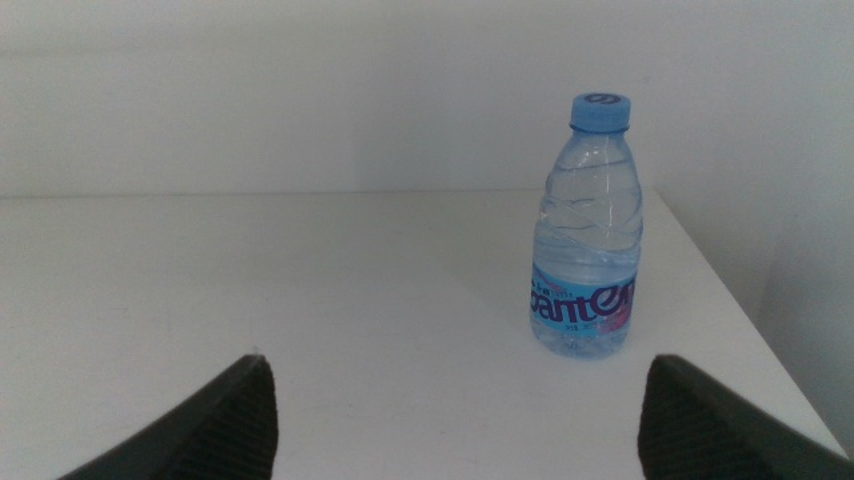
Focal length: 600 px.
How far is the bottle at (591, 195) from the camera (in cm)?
37.7
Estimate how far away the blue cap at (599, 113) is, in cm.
32.1
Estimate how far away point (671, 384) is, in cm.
10.4
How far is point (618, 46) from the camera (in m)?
0.57
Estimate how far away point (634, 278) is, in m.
0.39
